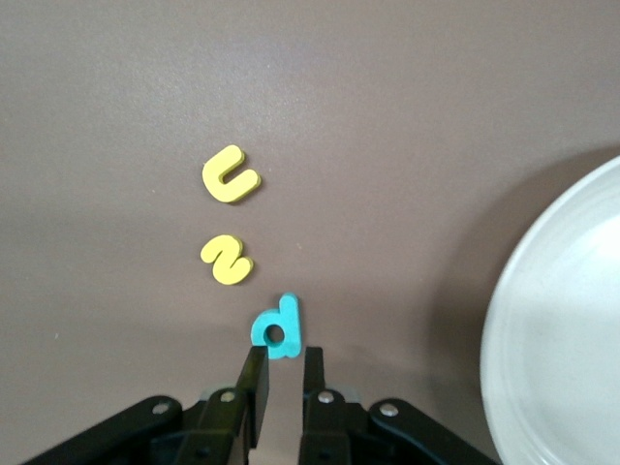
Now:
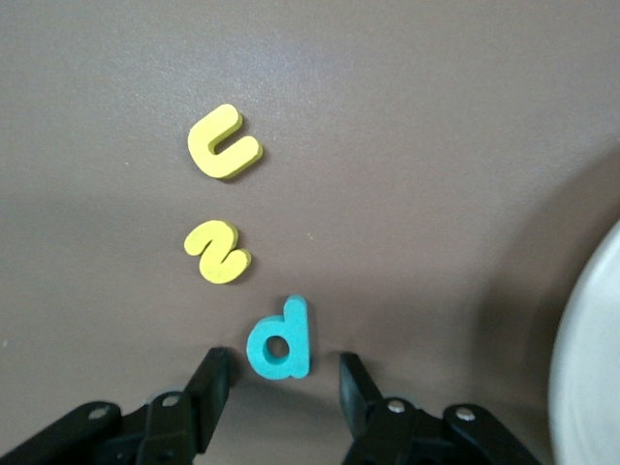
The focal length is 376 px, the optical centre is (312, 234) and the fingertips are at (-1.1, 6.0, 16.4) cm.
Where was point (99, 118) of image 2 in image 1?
[131, 155]
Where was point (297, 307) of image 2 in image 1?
[290, 302]
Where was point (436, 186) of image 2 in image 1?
[397, 204]
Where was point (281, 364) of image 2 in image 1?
[278, 346]
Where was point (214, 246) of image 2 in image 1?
[224, 255]
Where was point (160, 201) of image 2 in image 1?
[180, 220]
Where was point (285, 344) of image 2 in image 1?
[281, 331]
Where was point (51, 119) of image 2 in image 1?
[93, 157]
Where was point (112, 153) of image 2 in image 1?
[142, 183]
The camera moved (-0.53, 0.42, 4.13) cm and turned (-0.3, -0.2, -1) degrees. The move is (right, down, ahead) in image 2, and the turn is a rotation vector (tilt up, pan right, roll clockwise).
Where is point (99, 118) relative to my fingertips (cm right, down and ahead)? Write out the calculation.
Same point in image 1: (131, 155)
Lens distortion: small
With the camera's turn undone = (131, 155) rotated by (0.3, 0.2, 1) degrees = (134, 150)
Disparity in x = 134 - 99 = 35 px
Pixels from centre = 134 - 312 = -178 px
Depth = (focal length · move right - pixels from centre · move ahead) / disparity = (376 · (-0.53) - (-178) · 4.13) / 35 = (-199.28 - (-735.14)) / 35 = 535.86 / 35 = 15.3 cm
Right of the camera ≈ -8.8 cm
Down from the camera ≈ -4.8 cm
Offset = (right, down, depth) - fingertips = (-8.8, -4.8, 15.3) - (-1.1, 6.0, 16.4) = (-7.7, -10.8, -1.1) cm
Between the fingers? no
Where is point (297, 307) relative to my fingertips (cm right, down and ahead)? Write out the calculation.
Same point in image 1: (290, 302)
Lens distortion: small
With the camera's turn undone = (290, 302) rotated by (0.3, 0.2, 1) degrees = (290, 300)
Disparity in x = 290 - 297 = -7 px, too small to triangulate
Depth by eye ≈ 14.6 cm
Right of the camera = (x - centre x) · depth / focal length = (297 - 312) · 14.6 / 376 = -0.6 cm
Down from the camera = (y - centre y) · depth / focal length = (307 - 234) · 14.6 / 376 = 2.8 cm
Offset = (right, down, depth) - fingertips = (-0.6, 2.8, 14.6) - (-1.1, 6.0, 16.4) = (0.5, -3.2, -1.8) cm
Between the fingers? no
